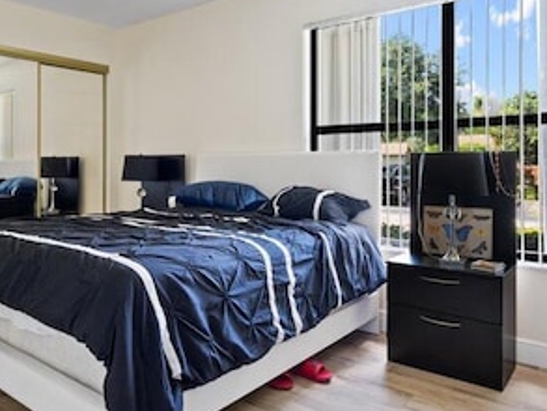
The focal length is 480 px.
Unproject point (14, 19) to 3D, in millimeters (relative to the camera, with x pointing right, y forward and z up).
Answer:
(-2469, 4103, 1765)

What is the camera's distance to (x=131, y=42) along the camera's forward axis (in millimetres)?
5086

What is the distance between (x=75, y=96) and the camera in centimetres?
483

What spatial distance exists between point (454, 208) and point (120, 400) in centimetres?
239

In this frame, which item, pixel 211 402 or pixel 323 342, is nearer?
pixel 211 402

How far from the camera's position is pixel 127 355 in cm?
165

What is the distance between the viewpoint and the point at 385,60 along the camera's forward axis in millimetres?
3625

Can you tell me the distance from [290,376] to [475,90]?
2.13 metres

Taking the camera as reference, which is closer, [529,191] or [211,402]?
[211,402]

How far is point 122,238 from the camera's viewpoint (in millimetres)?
2410

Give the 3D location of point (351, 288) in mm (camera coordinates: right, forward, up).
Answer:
(436, 3087, -483)

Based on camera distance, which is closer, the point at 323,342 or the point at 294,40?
the point at 323,342

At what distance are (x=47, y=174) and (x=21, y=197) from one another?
1.17 feet

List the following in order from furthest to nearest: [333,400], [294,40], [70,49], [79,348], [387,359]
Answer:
[70,49] → [294,40] → [387,359] → [333,400] → [79,348]

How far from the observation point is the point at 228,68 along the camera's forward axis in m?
4.37

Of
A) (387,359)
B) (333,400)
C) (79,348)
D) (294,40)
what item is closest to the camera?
(79,348)

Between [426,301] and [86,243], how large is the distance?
6.37ft

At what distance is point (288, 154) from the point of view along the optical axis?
13.0 feet

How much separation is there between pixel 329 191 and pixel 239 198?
679mm

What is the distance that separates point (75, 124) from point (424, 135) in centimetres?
343

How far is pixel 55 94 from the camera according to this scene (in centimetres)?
459

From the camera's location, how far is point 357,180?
365 centimetres

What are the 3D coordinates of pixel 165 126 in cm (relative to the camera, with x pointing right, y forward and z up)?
(-116, 490, 84)
